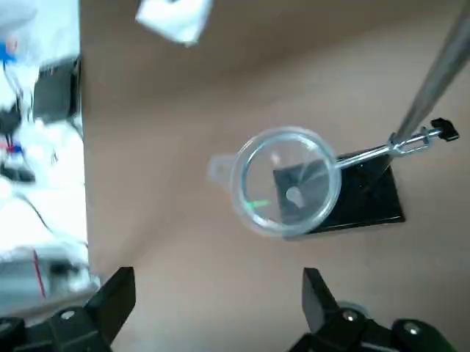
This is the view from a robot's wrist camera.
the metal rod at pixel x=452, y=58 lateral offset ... 9 centimetres to the right
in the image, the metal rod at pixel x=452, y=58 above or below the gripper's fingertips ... above
